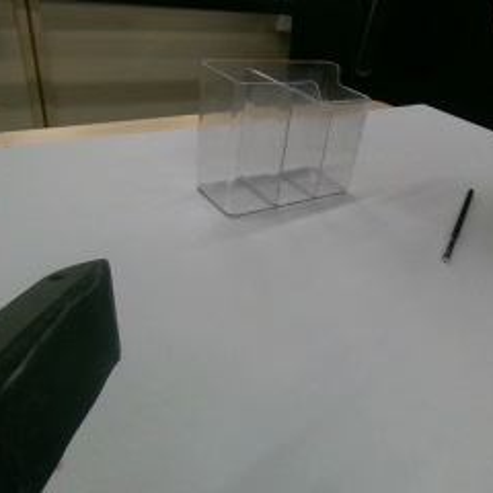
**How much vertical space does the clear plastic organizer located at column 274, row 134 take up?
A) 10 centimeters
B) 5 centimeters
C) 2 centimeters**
A) 10 centimeters

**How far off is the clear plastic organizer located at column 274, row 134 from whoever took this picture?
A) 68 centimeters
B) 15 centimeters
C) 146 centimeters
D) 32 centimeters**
D) 32 centimeters

